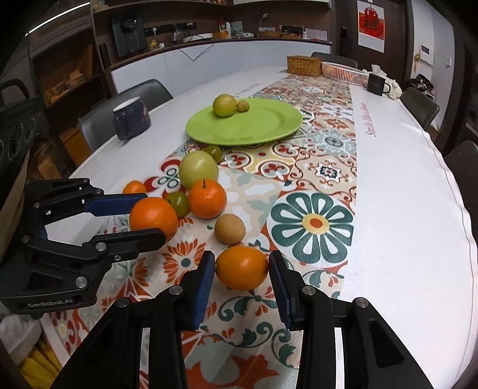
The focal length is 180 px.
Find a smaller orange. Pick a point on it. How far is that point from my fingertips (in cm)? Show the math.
Where the fingertips would meet: pixel (243, 256), depth ≈ 12.9 cm
Smaller orange: pixel (208, 197), depth ≈ 17.3 cm
Ahead = object depth - fingertip depth = 17.3 - 12.9 = 4.4 cm
Right of the fingertips ≈ -3.3 cm
Down from the fingertips ≈ -4.4 cm
Straight-line distance = sqrt(ahead^2 + right^2 + down^2) = sqrt(4.4^2 + (-3.3)^2 + (-4.4)^2) = 7.0 cm
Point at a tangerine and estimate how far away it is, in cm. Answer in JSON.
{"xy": [151, 212], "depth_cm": 12.3}
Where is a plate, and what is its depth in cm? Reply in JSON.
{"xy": [269, 120], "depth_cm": 32.2}
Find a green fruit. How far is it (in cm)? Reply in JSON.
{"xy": [198, 165], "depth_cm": 19.5}
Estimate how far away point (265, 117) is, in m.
0.33
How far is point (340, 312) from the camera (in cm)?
6.4
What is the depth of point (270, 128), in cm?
29.9
